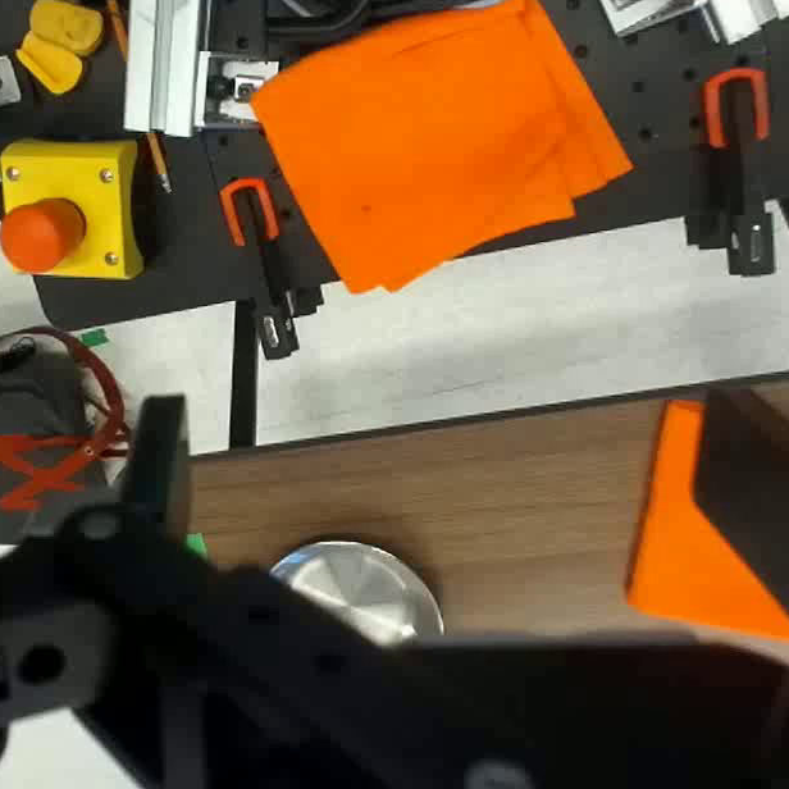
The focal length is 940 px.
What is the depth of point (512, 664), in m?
0.09
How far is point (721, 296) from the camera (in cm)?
132.0
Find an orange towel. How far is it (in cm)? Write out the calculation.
Position in the image: (441, 137)
Endpoints: (295, 195), (581, 77)
Span in the image = √((581 - 295)² + (195 - 77)²) = 309 px
Physical span ≈ 17.0 cm
Depth = focal length × physical span / span in the image = 940 × 17.0 / 309 = 51.7 cm
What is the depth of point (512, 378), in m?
1.41
